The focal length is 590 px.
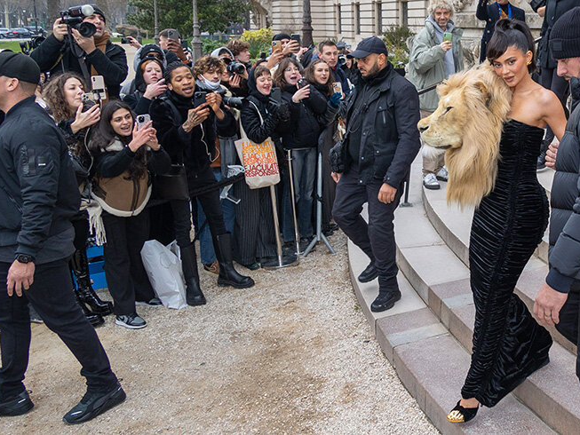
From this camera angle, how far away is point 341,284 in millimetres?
5593

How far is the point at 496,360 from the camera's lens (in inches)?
121

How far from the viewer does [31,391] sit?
4.18 m

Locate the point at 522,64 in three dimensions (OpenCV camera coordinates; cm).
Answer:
(112, -74, 280)

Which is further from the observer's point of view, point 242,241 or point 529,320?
point 242,241

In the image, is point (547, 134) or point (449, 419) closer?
point (449, 419)

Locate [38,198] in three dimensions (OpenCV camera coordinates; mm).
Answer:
(-1426, -108, 3434)

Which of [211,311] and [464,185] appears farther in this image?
[211,311]

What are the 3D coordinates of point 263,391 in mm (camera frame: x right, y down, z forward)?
(-176, 1160, 3948)

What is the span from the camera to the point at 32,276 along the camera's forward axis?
11.4ft

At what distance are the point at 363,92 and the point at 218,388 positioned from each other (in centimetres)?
240

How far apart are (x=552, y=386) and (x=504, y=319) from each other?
1.58 feet

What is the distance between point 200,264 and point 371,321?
2.45 m

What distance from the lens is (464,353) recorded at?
3.82m

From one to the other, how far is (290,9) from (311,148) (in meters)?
38.9

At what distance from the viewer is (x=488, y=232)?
116 inches

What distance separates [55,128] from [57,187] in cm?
36

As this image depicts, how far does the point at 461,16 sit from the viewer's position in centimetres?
1238

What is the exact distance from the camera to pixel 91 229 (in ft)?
15.9

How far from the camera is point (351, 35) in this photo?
118 feet

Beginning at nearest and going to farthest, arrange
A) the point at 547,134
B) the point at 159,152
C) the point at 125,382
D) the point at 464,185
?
1. the point at 464,185
2. the point at 125,382
3. the point at 159,152
4. the point at 547,134

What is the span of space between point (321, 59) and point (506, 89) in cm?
370

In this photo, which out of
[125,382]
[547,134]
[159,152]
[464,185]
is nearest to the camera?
[464,185]
